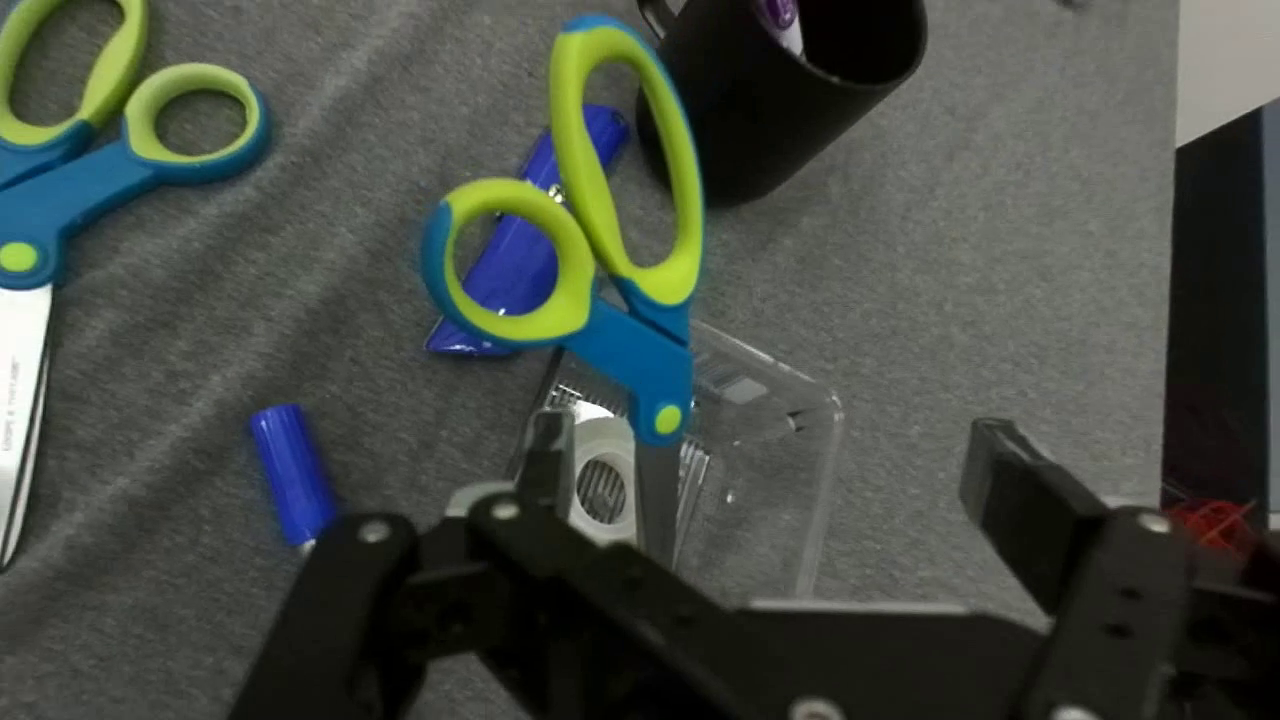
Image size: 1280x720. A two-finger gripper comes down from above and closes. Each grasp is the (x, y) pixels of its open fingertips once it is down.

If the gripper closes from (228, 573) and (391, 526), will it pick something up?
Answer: No

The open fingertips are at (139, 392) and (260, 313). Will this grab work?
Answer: No

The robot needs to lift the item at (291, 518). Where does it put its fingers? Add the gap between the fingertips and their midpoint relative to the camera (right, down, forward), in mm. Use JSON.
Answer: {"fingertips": [[230, 495], [360, 455]], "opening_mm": 40, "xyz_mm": [-113, 37, 243]}

